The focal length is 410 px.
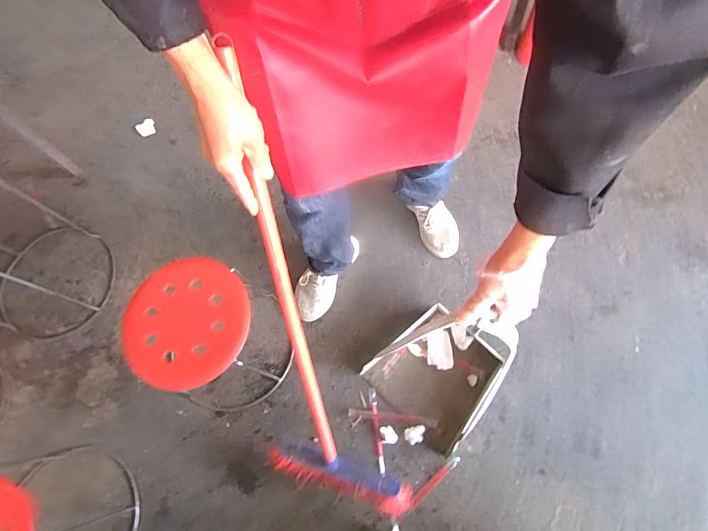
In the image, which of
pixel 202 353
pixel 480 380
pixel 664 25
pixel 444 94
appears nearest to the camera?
pixel 664 25

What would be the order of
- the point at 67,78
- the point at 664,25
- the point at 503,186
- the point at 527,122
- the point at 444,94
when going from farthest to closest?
the point at 67,78
the point at 503,186
the point at 444,94
the point at 527,122
the point at 664,25

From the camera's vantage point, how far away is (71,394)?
109.2 cm

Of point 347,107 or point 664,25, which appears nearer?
point 664,25

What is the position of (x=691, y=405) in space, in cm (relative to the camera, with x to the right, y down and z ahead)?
(76.6, 31.8, 92.4)

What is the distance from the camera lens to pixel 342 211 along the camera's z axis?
34.97 inches

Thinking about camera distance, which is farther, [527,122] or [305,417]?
[305,417]

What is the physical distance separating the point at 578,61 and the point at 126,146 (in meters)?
1.42

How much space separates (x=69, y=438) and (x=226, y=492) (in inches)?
17.34

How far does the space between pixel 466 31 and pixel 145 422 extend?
3.644ft

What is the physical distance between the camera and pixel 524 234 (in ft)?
1.45

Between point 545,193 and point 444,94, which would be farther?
point 444,94

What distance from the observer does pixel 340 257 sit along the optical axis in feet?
3.23

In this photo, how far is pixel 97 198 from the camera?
128.1cm

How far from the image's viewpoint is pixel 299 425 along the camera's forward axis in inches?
40.00

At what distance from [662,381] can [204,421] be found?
1.11m

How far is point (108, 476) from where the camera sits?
1.00 m

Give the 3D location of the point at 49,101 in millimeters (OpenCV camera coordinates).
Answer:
(-1056, -567, 1411)

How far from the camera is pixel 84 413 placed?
3.514 ft

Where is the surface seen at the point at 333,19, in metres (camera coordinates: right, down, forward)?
(-0.023, -0.272, 0.450)

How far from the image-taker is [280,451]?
892mm

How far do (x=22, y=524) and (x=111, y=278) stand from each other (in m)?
0.63

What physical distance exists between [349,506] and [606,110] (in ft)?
3.10
